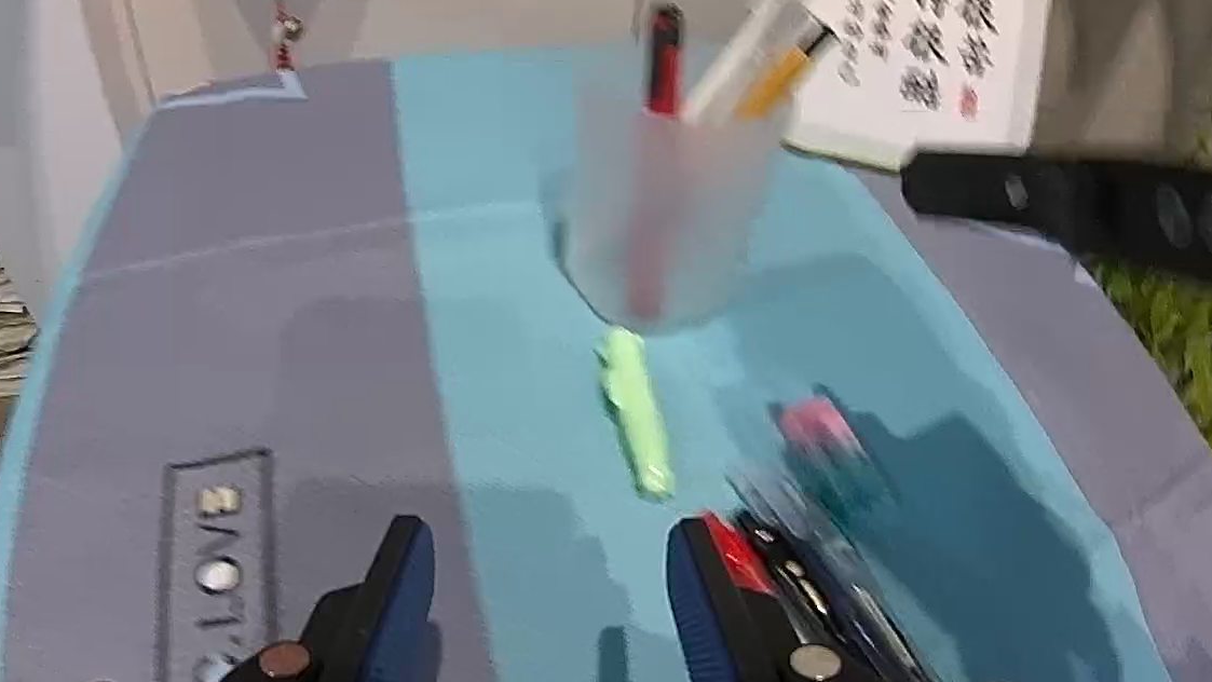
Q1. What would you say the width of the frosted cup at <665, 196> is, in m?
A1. 0.070m

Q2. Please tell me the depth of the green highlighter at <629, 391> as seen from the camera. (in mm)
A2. 226mm

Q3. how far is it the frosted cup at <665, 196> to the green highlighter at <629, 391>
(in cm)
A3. 6.7cm

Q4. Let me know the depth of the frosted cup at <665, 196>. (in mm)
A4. 210mm

